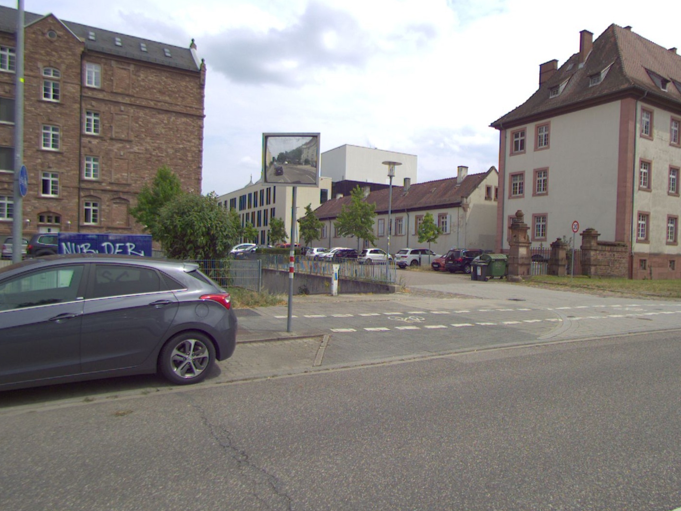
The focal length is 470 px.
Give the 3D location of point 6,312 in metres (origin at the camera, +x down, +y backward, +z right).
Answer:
(0.53, -4.77, -3.25)

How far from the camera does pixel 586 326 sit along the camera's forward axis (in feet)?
32.2

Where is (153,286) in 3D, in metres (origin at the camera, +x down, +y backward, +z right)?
(0.34, -5.59, -2.16)

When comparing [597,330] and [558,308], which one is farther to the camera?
[558,308]

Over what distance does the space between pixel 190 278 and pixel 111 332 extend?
1.00 m

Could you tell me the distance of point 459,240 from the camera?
42639 mm

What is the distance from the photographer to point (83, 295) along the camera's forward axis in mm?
5161

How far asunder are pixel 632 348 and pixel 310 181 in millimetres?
6108

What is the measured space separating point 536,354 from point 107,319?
6.01 metres

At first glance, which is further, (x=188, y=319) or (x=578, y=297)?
(x=578, y=297)

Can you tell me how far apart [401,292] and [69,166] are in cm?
3642

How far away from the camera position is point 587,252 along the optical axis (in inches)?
1089

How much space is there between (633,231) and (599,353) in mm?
27781

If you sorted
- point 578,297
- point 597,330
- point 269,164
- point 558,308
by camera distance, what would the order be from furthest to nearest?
point 578,297
point 558,308
point 597,330
point 269,164

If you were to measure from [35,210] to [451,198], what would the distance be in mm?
35490

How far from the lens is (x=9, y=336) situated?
15.7 feet

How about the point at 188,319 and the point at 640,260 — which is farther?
the point at 640,260

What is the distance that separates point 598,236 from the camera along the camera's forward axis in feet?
102

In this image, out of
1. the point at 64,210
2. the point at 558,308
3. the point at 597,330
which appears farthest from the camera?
the point at 64,210

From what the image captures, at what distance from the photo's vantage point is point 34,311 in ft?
16.1

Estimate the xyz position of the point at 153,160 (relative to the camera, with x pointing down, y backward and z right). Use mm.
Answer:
(-8466, -44907, -17231)

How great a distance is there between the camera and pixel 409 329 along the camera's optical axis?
915 cm

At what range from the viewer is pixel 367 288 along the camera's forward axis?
17.0 meters
